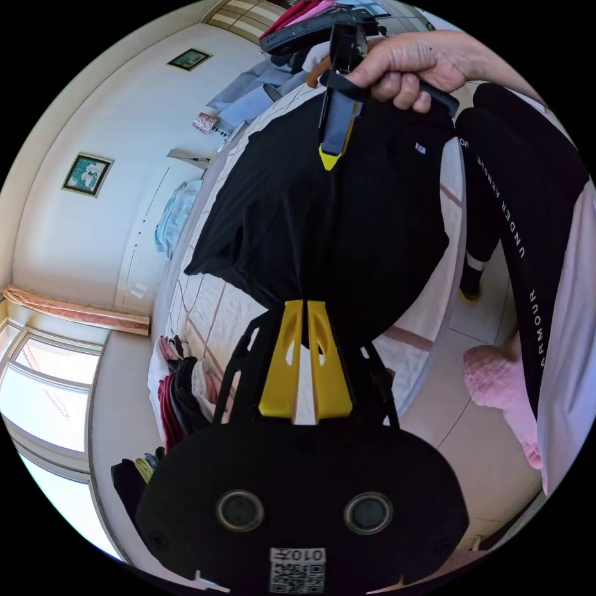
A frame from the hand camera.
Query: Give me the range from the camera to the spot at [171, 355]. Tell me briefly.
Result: Looks like 41.0 cm.
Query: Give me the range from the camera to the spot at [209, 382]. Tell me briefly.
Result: Looks like 28.7 cm.
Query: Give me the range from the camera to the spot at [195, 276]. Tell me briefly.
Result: Looks like 58.5 cm.
